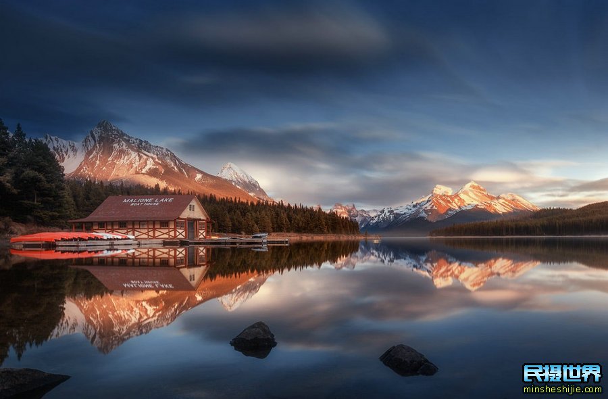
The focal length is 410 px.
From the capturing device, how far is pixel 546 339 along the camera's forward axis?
11.4 m

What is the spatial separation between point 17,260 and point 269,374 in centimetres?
3562

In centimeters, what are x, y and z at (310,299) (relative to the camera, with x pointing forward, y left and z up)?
(1817, -28, -439)

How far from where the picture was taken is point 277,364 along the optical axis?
9508mm

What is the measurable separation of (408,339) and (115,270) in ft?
72.2

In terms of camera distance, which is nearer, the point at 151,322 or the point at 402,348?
the point at 402,348

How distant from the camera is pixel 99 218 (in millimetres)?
74188

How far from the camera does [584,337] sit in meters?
11.6

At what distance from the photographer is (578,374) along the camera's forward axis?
8.62 meters

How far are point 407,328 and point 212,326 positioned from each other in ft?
19.9

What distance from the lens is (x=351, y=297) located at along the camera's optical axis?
18.5m

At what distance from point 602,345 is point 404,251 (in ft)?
179

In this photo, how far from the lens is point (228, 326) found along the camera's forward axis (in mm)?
12945

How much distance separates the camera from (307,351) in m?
10.4

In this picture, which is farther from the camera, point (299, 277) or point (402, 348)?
point (299, 277)

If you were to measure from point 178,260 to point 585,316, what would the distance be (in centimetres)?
2995

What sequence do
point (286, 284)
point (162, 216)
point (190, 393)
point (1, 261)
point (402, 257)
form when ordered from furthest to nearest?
point (162, 216), point (402, 257), point (1, 261), point (286, 284), point (190, 393)

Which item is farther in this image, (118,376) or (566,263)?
(566,263)

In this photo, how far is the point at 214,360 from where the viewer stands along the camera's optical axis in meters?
9.76

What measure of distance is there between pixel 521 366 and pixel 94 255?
42.9 m

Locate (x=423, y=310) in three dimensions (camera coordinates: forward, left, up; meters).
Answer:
(15.48, -4.50, -4.17)

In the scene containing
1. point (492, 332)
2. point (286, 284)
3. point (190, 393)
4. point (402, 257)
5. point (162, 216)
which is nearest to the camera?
point (190, 393)

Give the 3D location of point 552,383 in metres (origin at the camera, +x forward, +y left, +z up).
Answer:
(8.32, -5.01, -3.70)
